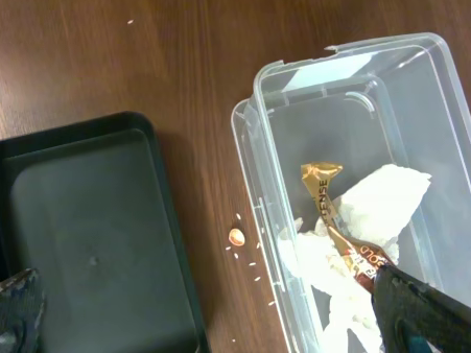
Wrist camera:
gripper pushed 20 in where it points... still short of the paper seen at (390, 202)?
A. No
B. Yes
A

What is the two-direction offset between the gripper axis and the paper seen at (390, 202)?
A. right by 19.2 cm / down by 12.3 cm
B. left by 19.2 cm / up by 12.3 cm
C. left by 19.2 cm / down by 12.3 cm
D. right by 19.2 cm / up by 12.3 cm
A

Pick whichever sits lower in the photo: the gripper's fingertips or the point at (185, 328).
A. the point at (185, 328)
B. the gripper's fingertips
A

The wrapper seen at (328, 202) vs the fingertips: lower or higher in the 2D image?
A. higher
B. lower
A

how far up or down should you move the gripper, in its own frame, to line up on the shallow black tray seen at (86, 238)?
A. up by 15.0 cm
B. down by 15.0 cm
B

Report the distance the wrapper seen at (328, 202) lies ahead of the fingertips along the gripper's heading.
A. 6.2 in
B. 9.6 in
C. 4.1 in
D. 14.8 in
B

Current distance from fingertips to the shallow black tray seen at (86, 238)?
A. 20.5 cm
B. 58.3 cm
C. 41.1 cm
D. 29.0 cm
D

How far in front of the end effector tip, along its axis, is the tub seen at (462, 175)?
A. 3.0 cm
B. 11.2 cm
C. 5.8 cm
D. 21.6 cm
D

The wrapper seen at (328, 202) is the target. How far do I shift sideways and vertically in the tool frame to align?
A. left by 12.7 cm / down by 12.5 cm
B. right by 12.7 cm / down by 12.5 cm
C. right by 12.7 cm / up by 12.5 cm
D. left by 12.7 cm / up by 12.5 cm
B

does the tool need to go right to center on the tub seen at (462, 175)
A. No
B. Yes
B

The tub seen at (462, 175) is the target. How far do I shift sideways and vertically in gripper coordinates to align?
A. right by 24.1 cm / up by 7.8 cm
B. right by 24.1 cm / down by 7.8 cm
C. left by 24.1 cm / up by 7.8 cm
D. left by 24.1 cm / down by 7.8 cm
B

